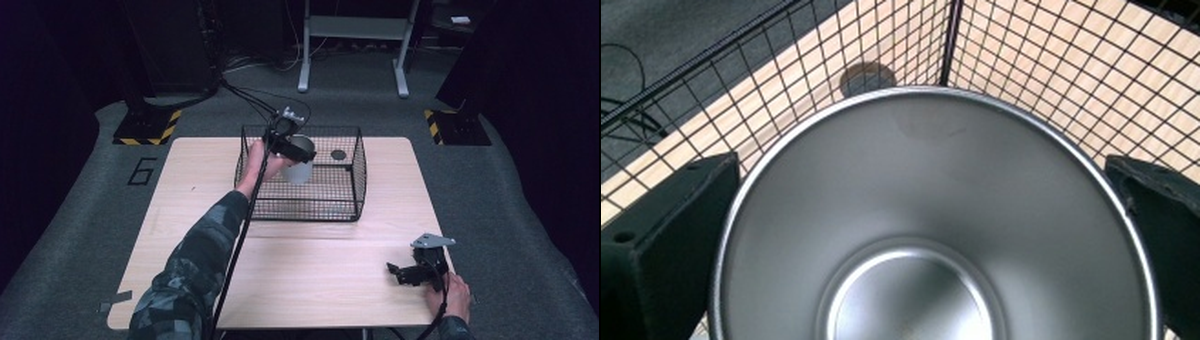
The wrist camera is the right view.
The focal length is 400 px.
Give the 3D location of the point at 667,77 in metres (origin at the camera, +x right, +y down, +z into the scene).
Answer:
(-0.084, -0.033, 0.136)

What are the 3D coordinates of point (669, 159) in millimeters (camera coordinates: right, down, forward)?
(-187, -8, 310)

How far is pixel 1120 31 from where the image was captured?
1.272 ft

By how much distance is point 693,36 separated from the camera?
1.261 metres

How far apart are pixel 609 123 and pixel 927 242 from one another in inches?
4.47

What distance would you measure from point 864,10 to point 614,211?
28.7cm

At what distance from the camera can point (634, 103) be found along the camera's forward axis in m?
0.131

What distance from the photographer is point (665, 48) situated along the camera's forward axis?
1.229 metres

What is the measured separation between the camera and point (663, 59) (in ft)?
3.971

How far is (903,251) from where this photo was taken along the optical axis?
11.0 cm

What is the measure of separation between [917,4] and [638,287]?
1.324ft

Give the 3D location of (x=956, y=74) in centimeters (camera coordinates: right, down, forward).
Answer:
(5.0, -8.6, 35.3)

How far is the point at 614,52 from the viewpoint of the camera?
121.9 cm

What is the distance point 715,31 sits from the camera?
49.97 inches

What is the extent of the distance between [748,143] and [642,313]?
0.275 metres

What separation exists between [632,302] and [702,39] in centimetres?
141.7

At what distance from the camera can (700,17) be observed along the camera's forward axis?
1.302 meters
